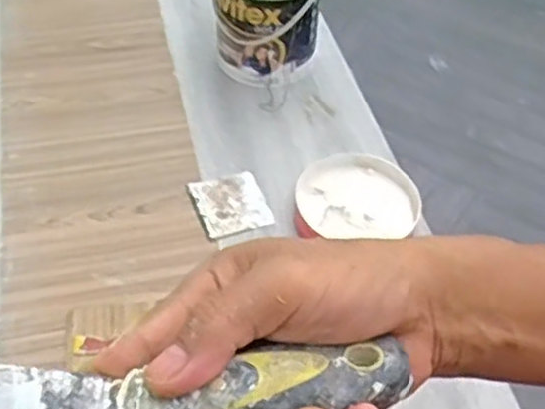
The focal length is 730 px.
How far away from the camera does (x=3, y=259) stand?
3.196ft

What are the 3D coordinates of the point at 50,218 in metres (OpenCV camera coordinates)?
(-0.313, 0.020, 1.015)

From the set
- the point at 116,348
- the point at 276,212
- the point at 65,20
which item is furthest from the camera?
the point at 65,20

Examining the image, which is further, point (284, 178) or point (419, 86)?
point (419, 86)

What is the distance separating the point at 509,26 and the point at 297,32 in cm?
45.9

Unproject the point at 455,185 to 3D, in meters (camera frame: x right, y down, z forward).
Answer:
(0.273, -0.028, 1.086)

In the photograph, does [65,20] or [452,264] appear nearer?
[452,264]

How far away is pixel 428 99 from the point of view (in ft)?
3.958

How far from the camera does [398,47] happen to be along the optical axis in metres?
1.286

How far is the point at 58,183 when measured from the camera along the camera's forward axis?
1.062 m

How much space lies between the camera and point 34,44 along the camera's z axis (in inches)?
51.00

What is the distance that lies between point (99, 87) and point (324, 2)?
0.445m

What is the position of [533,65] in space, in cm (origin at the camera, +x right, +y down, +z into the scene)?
(46.7, -25.0, 130.5)

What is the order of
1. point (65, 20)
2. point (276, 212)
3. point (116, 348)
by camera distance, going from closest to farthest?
point (116, 348)
point (276, 212)
point (65, 20)

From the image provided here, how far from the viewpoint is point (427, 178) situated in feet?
3.573

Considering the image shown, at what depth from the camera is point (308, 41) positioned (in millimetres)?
1201

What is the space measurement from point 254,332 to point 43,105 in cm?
100.5

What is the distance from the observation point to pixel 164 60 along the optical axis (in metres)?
1.267

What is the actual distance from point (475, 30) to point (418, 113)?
288 millimetres

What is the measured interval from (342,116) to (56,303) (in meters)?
0.542

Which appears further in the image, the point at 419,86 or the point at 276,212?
the point at 419,86

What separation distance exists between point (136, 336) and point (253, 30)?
36.43 inches

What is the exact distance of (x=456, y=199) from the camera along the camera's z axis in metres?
1.063
